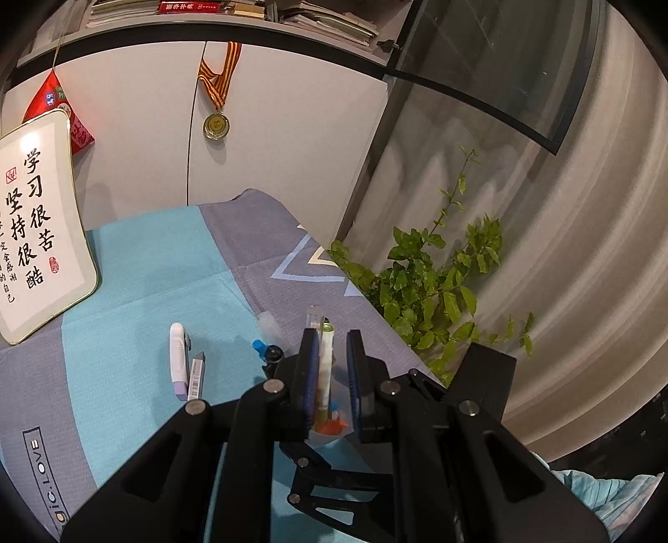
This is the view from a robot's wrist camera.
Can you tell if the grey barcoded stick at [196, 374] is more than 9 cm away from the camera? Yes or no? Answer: yes
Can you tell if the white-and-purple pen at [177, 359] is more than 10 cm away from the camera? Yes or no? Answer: yes
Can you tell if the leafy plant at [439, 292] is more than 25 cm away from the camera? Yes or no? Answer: yes
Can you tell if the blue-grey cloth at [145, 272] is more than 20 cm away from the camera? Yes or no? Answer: yes
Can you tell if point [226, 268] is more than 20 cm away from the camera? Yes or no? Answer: yes
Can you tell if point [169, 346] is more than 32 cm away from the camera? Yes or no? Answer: no
